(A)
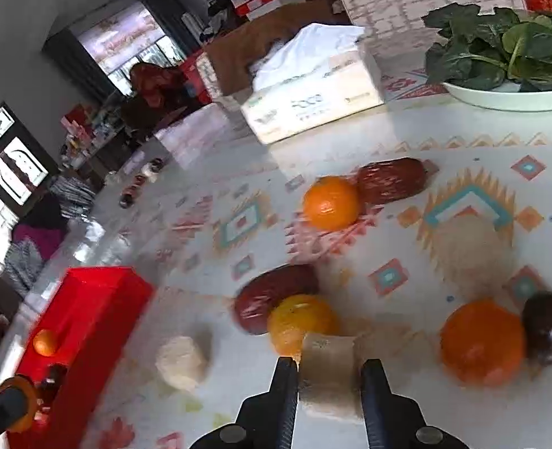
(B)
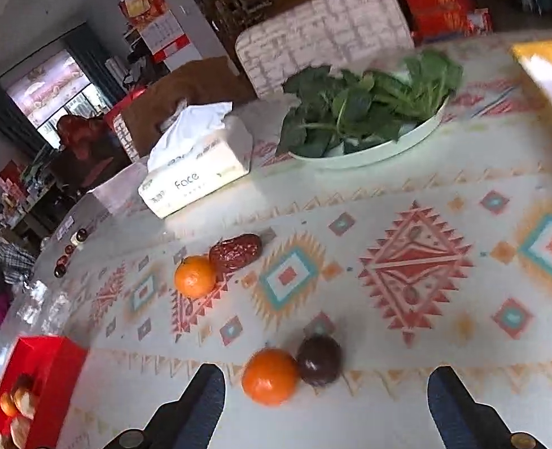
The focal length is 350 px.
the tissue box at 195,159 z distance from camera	40 centimeters
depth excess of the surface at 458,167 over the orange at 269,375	8 centimeters
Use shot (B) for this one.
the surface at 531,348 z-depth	13 centimeters
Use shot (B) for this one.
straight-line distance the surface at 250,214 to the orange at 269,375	20 centimeters
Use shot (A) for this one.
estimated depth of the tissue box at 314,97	33 centimeters
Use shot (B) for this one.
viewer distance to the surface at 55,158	320 centimeters
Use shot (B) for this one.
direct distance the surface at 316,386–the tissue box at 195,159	30 centimeters
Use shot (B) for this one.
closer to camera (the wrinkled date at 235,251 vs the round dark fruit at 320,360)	The round dark fruit
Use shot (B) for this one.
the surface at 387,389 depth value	15 centimeters
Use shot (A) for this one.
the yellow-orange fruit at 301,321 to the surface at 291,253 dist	9 centimeters
